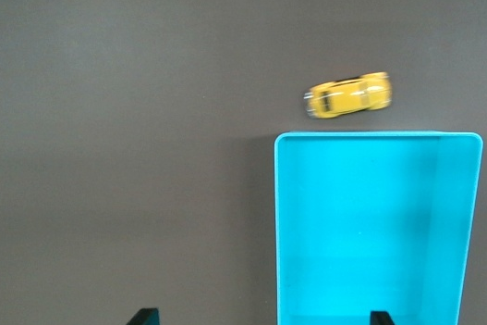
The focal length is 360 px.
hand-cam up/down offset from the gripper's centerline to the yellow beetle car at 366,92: 15.2cm up.
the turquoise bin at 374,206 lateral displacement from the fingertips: 13.8cm to the right.
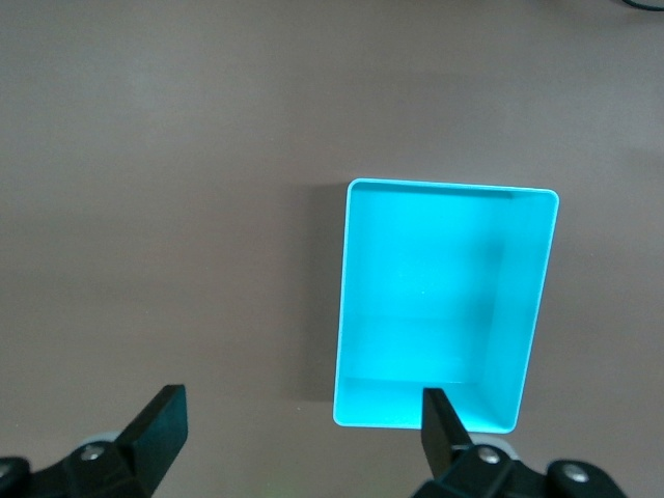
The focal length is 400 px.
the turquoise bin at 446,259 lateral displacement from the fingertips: 17.4cm to the right.
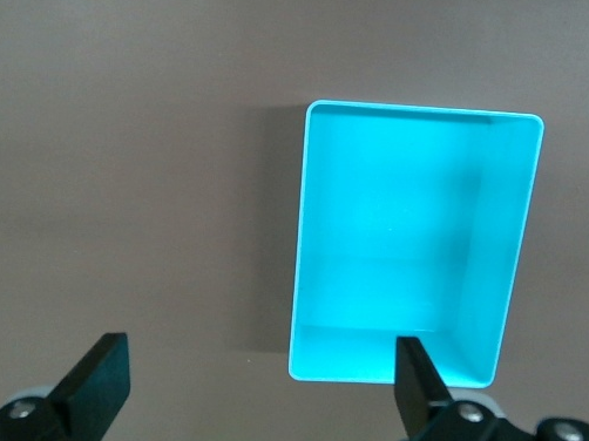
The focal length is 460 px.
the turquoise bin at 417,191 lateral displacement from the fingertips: 16.7cm to the right.
